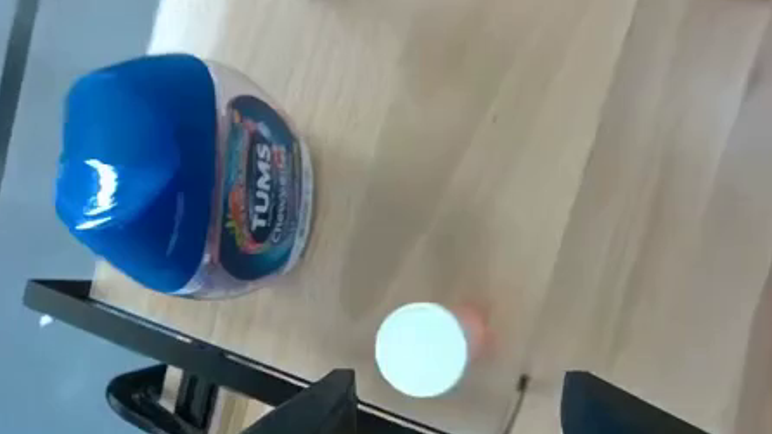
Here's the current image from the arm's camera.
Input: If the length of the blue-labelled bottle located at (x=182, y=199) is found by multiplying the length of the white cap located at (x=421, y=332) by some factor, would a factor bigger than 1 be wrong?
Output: no
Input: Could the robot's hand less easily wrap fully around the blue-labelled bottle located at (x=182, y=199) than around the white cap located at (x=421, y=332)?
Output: yes
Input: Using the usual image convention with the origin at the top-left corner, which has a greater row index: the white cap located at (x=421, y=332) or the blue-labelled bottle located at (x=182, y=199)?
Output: the white cap
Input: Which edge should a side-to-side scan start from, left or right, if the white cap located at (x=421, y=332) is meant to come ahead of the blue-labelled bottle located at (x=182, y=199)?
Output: right
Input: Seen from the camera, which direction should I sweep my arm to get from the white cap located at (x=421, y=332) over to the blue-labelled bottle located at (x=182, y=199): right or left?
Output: left
